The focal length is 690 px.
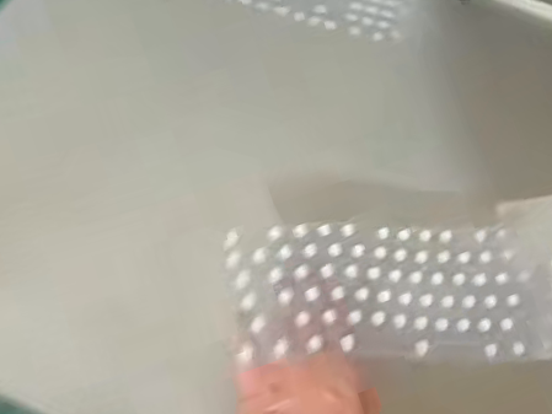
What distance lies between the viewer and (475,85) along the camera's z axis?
777 millimetres

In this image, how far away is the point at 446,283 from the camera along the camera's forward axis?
536 mm

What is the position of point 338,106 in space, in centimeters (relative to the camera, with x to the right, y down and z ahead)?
(7.3, -11.3, 76.6)

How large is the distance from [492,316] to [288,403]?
0.602 feet

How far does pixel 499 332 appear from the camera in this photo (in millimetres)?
527

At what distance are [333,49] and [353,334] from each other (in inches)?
15.99

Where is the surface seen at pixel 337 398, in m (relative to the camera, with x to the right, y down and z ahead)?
(0.041, 0.122, 0.450)

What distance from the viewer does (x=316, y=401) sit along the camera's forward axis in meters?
0.448

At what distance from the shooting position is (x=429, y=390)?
584 mm

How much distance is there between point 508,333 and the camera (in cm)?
52.5

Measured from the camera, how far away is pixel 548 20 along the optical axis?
2.468 ft

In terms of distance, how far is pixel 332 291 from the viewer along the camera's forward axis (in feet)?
1.634

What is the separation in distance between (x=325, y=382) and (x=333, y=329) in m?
0.039

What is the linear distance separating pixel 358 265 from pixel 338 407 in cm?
11.2

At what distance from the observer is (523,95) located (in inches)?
29.85

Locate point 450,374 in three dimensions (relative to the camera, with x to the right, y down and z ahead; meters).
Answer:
(0.150, 0.141, 0.585)

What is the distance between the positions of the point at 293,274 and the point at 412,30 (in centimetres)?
41.9
